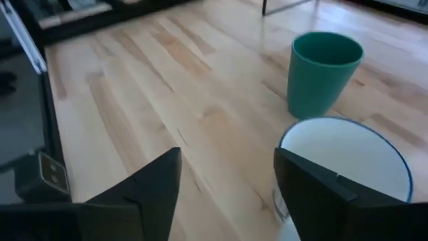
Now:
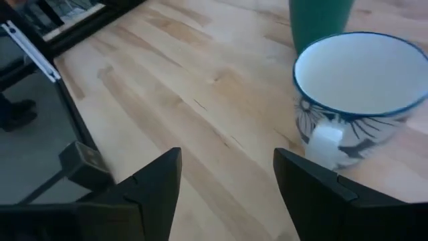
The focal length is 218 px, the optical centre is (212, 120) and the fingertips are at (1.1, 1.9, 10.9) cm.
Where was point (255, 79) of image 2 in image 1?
[244, 125]
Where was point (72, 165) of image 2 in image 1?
[27, 181]
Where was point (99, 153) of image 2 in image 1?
[64, 167]
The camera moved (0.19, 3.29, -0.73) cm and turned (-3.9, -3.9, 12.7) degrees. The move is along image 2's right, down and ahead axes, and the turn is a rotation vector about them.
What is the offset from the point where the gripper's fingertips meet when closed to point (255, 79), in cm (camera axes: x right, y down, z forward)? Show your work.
Match in image 1: (244, 125)
Lens distortion: small
With the camera's turn undone = (244, 125) rotated by (3.9, 3.9, -12.7) degrees = (258, 101)
Parallax in y = 101 − 79 = 22 px
Pixels from centre = 101 − 120 = -19 px
Depth = (focal length × move down − pixels from centre × move ahead) / parallax = (218 × 3.29 − (-19) × (-0.73)) / 22 = (717.22 − 13.87) / 22 = 703.35 / 22 = 32.0 cm
Right of the camera = (x − centre x) × depth / focal length = (255 − 212) × 32.0 / 218 = 6.3 cm
Down from the camera = (y − centre y) × depth / focal length = (79 − 120) × 32.0 / 218 = -6.0 cm
Offset = (right, down, depth) − fingertips = (6.3, -6.0, 32.0) − (1.1, 1.9, 10.9) = (5.2, -7.9, 21.1) cm
Would closing now pinch that exact spot? no
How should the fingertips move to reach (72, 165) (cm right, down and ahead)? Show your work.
Match in image 1: (27, 181)
Lens distortion: small
With the camera's turn undone = (27, 181) rotated by (3.9, 3.9, -12.7) degrees = (69, 197)
Parallax in y = 197 − 165 = 32 px
Pixels from centre = 197 − 120 = 77 px
Depth = (focal length × move down − pixels from centre × move ahead) / parallax = (218 × 3.29 − 77 × (-0.73)) / 32 = (717.22 − (-56.21)) / 32 = 773.43 / 32 = 24.2 cm
Right of the camera ≈ -15.8 cm
Down from the camera ≈ 5.1 cm
Offset = (right, down, depth) − fingertips = (-15.8, 5.1, 24.2) − (1.1, 1.9, 10.9) = (-16.9, 3.2, 13.3) cm
Would closing now pinch that exact spot? no
